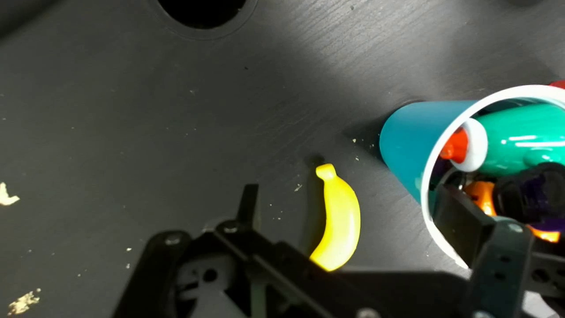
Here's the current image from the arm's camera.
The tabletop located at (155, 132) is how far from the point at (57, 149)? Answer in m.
0.081
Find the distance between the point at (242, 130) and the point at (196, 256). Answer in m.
0.170
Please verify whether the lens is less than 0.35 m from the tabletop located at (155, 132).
yes
